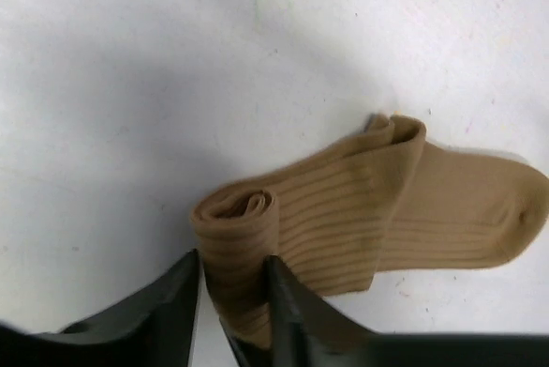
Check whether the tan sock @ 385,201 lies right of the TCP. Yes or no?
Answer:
yes
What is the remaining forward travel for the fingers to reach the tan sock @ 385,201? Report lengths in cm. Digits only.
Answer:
3.6
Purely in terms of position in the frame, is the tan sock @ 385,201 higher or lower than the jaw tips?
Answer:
higher
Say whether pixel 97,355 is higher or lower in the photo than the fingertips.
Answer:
lower
